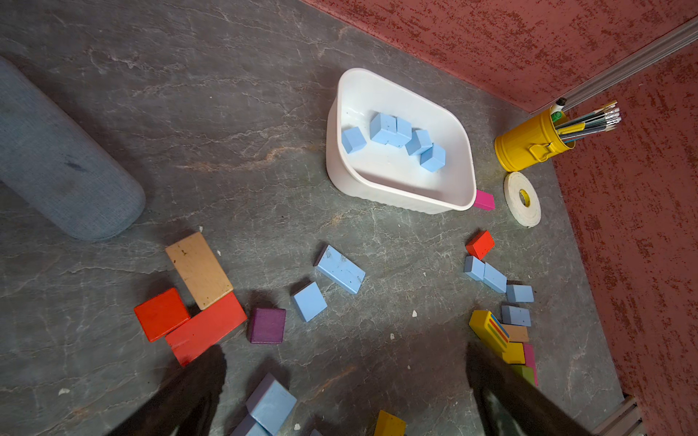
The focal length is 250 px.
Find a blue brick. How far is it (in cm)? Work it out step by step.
Pixel: (333, 264)
Opposite edges: (320, 255), (360, 284)
Size in the image = √((360 - 320)² + (284 - 255)²) = 49 px
Actual size ≈ 6.2 cm
Depth = focal length × actual size / size in the image = 250 × 6.2 / 49 = 31.6 cm
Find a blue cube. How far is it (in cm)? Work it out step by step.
Pixel: (309, 298)
Opposite edges: (303, 288), (317, 314)
Size in the image = √((317 - 303)² + (314 - 288)²) = 30 px
Actual size ≈ 3.1 cm
Depth = focal length × actual size / size in the image = 250 × 3.1 / 30 = 25.8 cm
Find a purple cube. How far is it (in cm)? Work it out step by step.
Pixel: (265, 332)
Opposite edges: (249, 325), (284, 326)
Size in the image = √((284 - 249)² + (326 - 325)²) = 35 px
Actual size ≈ 3.2 cm
Depth = focal length × actual size / size in the image = 250 × 3.2 / 35 = 22.9 cm
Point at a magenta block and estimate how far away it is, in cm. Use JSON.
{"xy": [483, 198], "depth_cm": 47.8}
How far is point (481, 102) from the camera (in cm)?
60.6
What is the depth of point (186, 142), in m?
0.27
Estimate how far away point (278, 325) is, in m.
0.23
